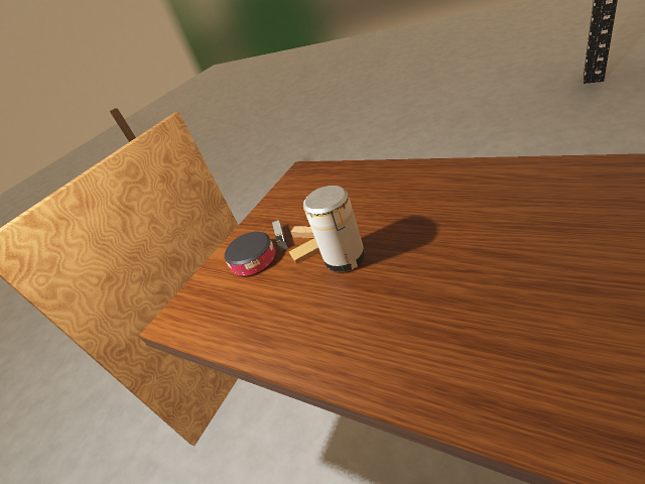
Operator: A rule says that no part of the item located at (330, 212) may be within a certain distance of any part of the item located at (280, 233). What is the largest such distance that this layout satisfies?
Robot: 84 millimetres
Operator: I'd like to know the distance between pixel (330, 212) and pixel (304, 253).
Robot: 140 millimetres
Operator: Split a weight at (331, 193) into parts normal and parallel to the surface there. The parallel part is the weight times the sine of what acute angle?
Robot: 0 deg
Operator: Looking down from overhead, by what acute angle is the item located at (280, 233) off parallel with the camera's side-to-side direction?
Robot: 76 deg
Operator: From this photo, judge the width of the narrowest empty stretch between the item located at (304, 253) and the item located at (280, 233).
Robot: 21 millimetres
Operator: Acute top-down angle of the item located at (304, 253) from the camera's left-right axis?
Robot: 25 deg
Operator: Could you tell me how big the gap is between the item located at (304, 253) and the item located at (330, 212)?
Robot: 17 millimetres
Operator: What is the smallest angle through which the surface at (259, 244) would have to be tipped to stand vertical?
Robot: 89 deg
